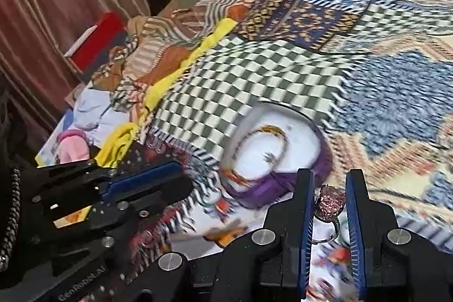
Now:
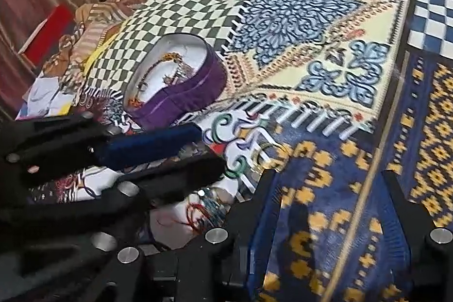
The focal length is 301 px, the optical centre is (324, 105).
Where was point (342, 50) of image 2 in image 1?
out of view
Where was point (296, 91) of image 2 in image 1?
[422, 203]
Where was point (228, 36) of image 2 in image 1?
[330, 110]
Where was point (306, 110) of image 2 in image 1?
[432, 224]
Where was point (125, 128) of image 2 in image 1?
[215, 195]
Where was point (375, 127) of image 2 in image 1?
out of view
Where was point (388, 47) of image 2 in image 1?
out of view
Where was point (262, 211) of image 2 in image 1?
on the gripper
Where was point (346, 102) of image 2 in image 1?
out of view
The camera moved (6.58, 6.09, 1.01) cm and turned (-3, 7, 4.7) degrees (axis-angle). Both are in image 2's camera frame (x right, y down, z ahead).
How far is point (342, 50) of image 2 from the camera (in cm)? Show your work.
In image 1: out of view, so can't triangulate
Estimated depth ≈ 20.2 cm
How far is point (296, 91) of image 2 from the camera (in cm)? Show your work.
In image 1: (422, 203)
Lens distortion: too large to triangulate
Estimated depth ≈ 19.1 cm
